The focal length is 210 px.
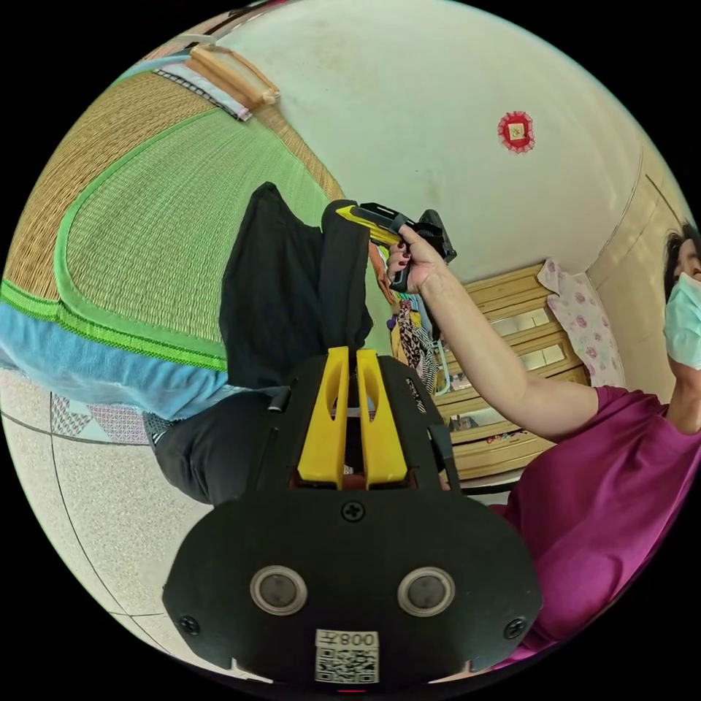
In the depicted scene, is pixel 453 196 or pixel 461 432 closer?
pixel 453 196

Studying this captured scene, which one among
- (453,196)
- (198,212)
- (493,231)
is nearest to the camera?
(198,212)

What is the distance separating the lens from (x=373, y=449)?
6.9 centimetres

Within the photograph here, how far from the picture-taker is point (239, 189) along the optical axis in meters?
0.30

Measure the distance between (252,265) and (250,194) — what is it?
22.8cm

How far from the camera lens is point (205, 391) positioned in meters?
0.25

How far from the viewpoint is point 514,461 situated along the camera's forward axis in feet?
4.99

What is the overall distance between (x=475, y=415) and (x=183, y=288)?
7.614ft

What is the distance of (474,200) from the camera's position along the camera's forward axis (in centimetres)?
107.4

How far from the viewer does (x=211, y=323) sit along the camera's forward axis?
0.22 metres

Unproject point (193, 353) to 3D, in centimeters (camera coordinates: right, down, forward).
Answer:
(-17.7, -0.3, 18.9)

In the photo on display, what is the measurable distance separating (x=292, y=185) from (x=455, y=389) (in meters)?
2.15

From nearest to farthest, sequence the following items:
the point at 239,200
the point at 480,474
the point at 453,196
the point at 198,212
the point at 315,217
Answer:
the point at 198,212 → the point at 239,200 → the point at 315,217 → the point at 453,196 → the point at 480,474

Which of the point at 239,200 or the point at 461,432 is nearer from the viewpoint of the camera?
the point at 239,200

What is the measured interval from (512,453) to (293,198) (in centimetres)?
251.4

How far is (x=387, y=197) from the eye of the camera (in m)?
1.10

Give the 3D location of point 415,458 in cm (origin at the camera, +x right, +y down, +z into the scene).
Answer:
(2.2, 3.6, 6.5)

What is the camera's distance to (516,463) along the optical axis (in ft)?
4.95

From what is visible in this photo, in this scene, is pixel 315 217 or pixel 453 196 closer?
pixel 315 217

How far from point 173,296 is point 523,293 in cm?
268.9

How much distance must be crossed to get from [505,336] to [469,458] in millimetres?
1324

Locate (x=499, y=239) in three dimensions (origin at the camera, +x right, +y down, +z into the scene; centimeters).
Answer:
(136.3, -108.0, 143.8)

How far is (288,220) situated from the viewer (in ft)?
1.27
